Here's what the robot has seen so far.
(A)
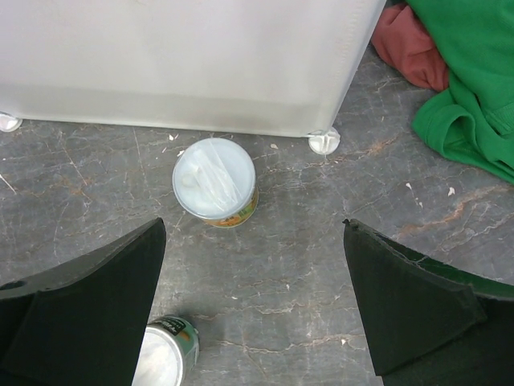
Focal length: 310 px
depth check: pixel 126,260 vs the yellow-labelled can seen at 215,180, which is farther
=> the yellow-labelled can seen at 215,180
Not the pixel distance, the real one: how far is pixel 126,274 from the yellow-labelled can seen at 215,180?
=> ~0.176 m
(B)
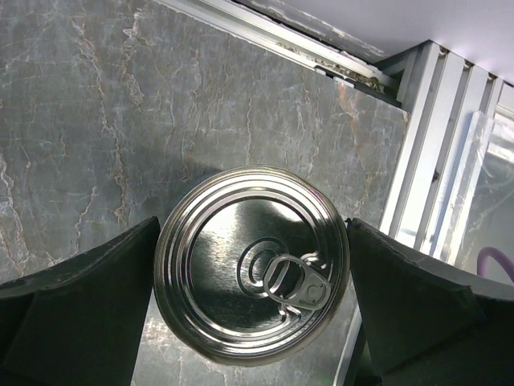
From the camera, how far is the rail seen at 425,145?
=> ~0.282 m
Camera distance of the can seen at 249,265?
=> ~0.128 m
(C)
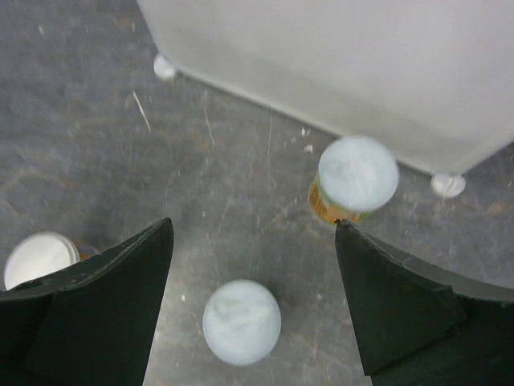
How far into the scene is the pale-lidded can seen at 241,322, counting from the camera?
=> ~0.269 m
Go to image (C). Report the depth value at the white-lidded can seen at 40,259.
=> ~0.287 m
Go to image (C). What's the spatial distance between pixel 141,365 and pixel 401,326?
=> ~0.088 m
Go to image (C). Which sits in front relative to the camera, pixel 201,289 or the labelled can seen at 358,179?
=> the labelled can seen at 358,179
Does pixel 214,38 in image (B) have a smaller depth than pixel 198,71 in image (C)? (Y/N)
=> Y
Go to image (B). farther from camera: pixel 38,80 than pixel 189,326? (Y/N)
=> Y
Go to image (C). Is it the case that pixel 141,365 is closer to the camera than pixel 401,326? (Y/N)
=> N
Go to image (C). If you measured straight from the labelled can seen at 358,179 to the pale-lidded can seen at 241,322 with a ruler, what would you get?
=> ~0.165 m
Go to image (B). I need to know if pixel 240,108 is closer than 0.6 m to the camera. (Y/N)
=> Y
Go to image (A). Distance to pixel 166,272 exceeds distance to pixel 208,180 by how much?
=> ~0.070 m
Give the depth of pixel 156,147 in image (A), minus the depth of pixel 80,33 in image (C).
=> -0.092 m
